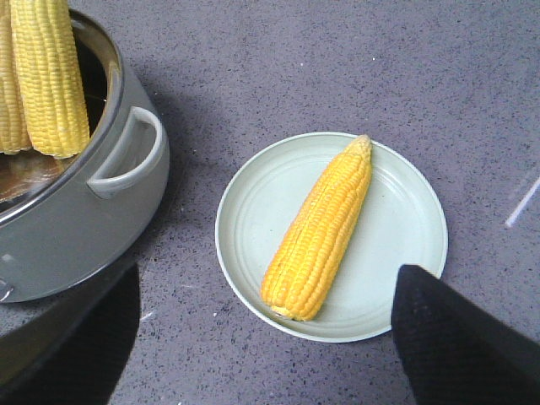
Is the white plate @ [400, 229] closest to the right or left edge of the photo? Right
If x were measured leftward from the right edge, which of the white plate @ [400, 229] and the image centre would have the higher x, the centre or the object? The centre
